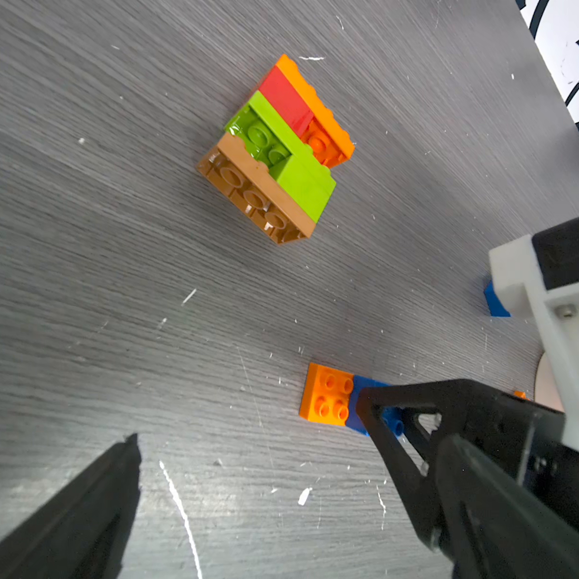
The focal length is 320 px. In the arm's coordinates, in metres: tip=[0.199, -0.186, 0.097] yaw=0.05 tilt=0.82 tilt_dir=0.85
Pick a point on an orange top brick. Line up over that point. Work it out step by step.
Orange top brick: at (328, 139)
Where the gripper would land: (182, 399)
Offset right in the image ~ 0.076 m
Offset up in the image ~ 0.137 m
Image right, in the arm's axes = (cos(yaw), sin(yaw)) = (cos(0.05), sin(0.05)) = (0.999, 0.050)
Image up, in the arm's axes = (-sin(yaw), cos(yaw)) = (-0.050, 0.999)
Move = offset right * image right + offset up * image up = 0.076 * (0.999, 0.050) + 0.137 * (-0.050, 0.999) = (0.069, 0.141) m
Goal = tip + move = (0.199, -0.186) + (0.069, 0.141) = (0.268, -0.045) m
Distance to move = sqrt(0.069**2 + 0.141**2) = 0.157 m
Lined up before the move (within 0.02 m)? 0.157 >= 0.02, so no
